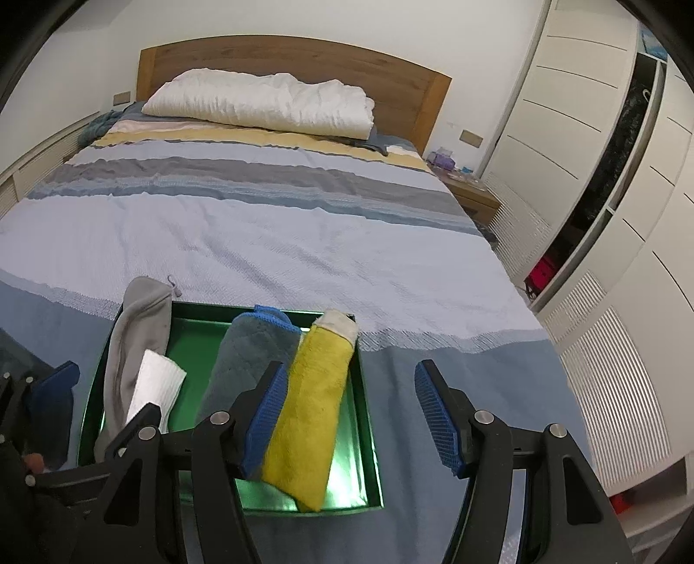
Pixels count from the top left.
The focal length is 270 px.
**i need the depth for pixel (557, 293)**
103.7 cm from the camera.

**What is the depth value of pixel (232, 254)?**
Depth: 38.5 cm.

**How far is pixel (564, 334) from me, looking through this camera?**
Pixel (564, 334) sits about 96.8 cm away.

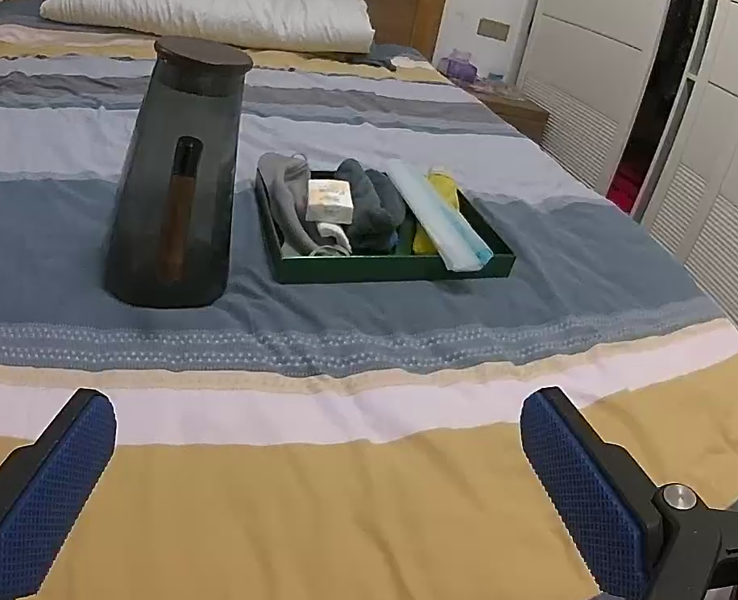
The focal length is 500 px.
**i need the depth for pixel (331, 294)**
53.8 cm from the camera.

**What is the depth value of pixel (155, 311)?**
Depth: 45.4 cm.

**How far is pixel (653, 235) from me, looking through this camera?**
Pixel (653, 235) sits about 163.9 cm away.

